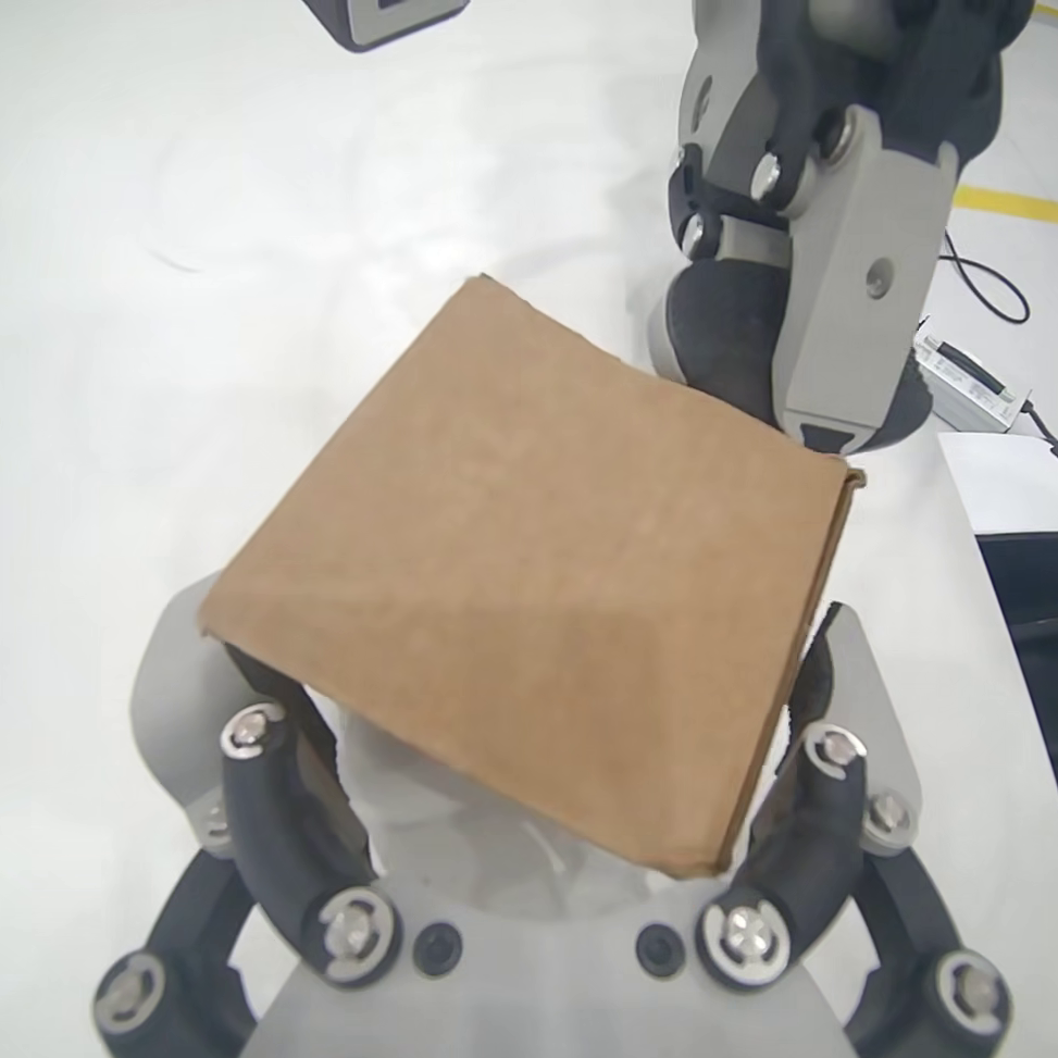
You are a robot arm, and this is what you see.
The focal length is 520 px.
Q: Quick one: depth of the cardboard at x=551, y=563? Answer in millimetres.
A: 80
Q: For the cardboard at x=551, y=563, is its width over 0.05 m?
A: Yes.
